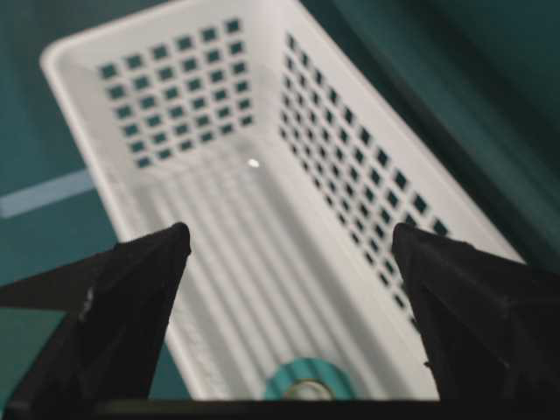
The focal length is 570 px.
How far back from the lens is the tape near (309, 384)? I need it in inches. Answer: Somewhere near 12.5 inches.
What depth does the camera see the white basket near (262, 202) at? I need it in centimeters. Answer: 38.9 centimeters or so.
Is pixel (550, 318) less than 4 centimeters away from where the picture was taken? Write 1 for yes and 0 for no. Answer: 0
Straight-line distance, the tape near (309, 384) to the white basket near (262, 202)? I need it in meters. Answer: Straight line: 0.129 meters.
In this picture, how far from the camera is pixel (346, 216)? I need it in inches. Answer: Around 13.8 inches.
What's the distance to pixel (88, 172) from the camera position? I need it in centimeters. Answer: Roughly 40.4 centimeters from the viewpoint.
